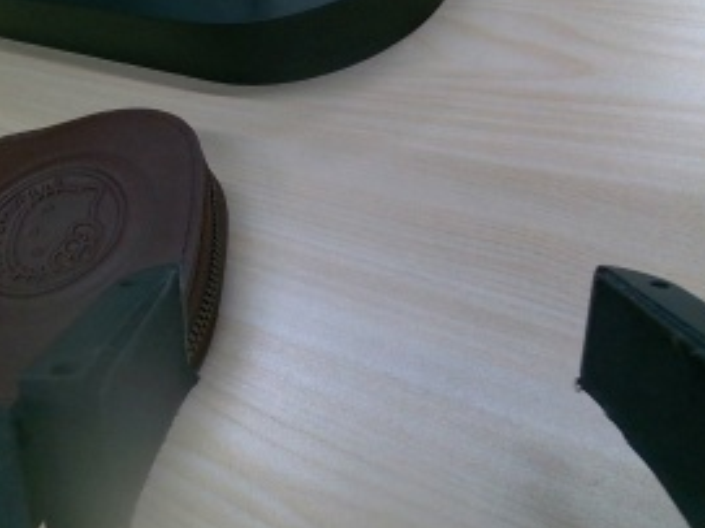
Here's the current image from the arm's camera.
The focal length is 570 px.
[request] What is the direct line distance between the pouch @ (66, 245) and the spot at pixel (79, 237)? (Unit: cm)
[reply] 0.4
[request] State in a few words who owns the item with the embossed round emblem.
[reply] Can't tell from the photo.
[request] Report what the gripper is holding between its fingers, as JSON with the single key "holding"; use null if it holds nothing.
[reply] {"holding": null}
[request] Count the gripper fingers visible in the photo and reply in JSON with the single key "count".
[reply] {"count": 2}
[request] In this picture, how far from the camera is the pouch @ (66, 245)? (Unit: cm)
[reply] 16.3
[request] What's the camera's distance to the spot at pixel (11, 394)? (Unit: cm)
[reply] 13.4
